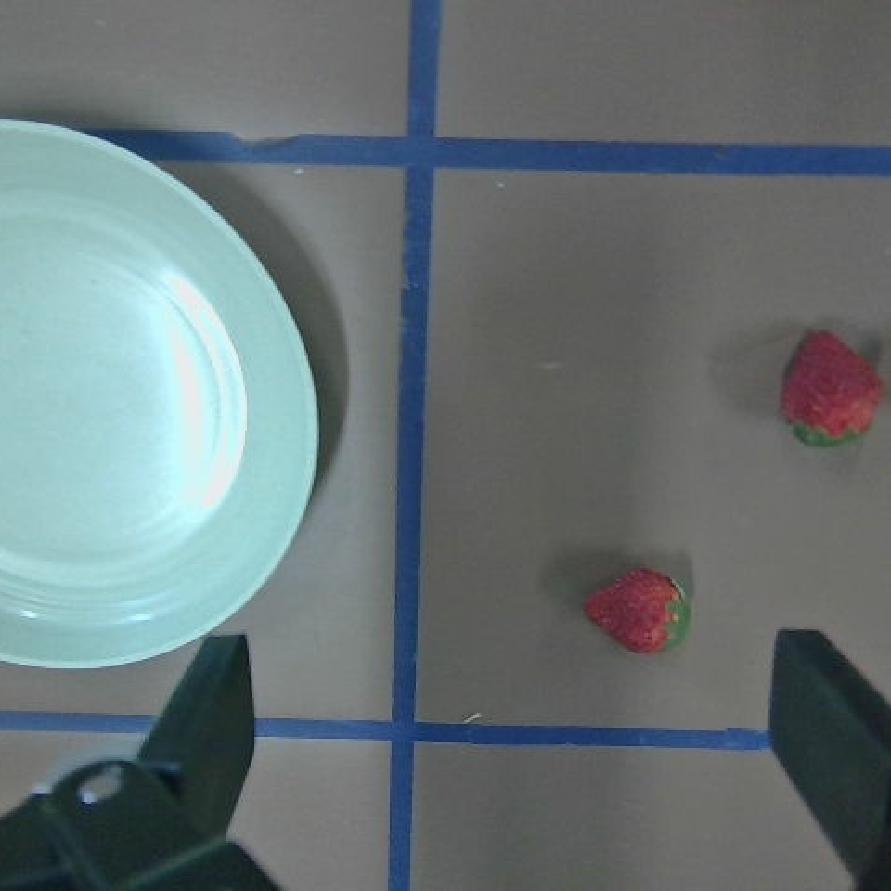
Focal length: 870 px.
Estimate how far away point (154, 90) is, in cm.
28.7
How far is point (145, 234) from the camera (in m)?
0.291
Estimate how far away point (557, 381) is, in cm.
31.7
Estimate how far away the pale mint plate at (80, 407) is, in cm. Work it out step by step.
True span ~ 19.2 cm
Edge pixels: (77, 134), (77, 665)
Span in the image = 665 - 134 = 531 px
Distance = focal length * true span / span in the image = 870 * 19.2 / 531 = 31.5 cm
